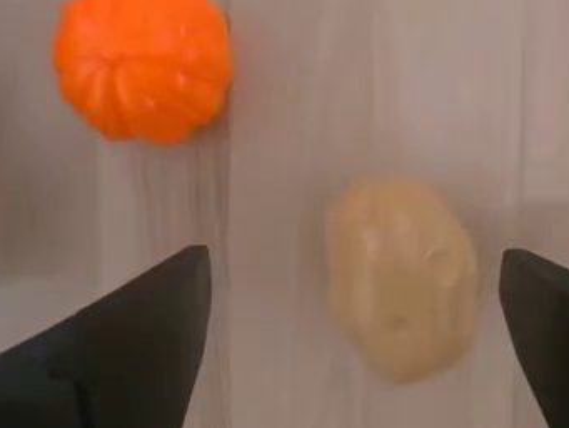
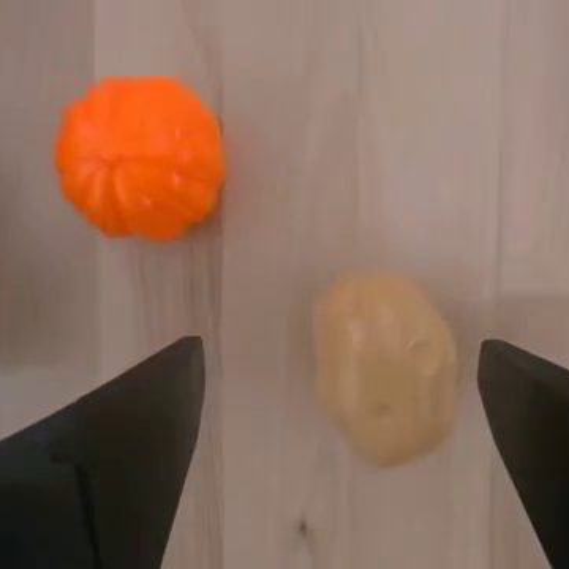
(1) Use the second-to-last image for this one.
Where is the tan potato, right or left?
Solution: right
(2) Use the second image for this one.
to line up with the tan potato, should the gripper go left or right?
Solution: right
